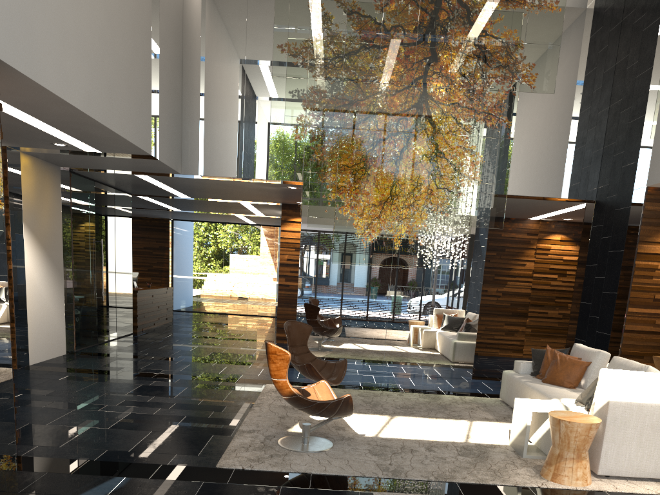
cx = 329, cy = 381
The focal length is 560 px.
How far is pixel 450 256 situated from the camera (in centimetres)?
840

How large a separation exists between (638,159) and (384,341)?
4.12 m

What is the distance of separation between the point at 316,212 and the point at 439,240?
6.77ft

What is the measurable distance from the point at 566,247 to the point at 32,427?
33.4 ft

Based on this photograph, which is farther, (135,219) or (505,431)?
(135,219)

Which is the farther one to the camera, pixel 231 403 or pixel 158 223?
pixel 158 223

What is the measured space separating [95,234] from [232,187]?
8.28 feet

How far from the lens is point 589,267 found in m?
8.29

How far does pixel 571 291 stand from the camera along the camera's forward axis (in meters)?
11.4

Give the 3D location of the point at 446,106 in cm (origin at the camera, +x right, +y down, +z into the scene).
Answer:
(149, -352, 714)

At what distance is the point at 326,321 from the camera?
28.2ft

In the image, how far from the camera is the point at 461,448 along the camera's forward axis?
5103 mm

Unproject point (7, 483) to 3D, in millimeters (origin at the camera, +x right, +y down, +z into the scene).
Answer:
(-2169, 690, 3736)

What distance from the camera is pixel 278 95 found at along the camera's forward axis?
7131 mm

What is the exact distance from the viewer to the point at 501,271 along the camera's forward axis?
37.1 ft

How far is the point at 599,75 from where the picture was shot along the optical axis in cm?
790

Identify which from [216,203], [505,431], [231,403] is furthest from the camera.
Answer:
[216,203]

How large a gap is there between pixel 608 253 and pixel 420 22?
393cm

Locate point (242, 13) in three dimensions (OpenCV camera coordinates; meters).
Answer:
(-1.23, -5.14, 7.79)

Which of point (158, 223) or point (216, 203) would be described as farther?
point (158, 223)

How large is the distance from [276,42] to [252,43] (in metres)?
1.07

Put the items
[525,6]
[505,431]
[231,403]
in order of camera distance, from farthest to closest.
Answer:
[525,6] → [231,403] → [505,431]

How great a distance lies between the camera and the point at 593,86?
7929 mm
